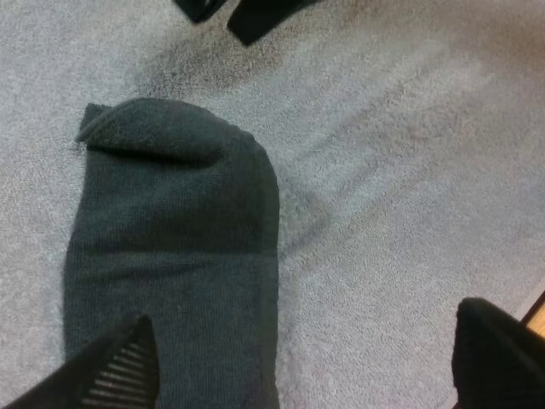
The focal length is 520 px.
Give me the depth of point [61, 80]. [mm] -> About 400 millimeters.
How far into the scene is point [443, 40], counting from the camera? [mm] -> 481 millimeters.
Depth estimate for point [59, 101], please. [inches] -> Maybe 15.4 inches.
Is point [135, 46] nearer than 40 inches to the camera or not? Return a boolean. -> True
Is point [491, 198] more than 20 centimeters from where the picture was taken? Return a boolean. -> True
